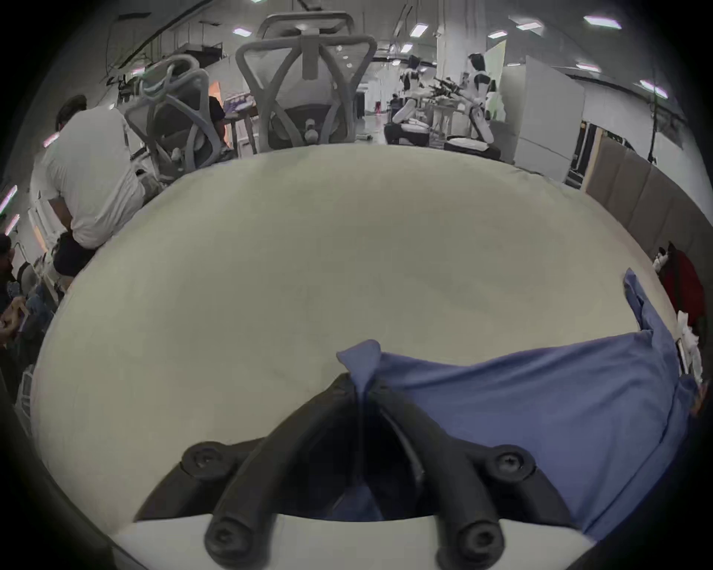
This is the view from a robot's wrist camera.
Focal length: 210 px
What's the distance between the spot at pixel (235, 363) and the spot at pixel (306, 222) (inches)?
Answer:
8.0 in
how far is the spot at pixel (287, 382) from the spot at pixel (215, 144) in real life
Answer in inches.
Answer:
53.9 in
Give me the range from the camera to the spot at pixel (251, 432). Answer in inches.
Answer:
4.3 in
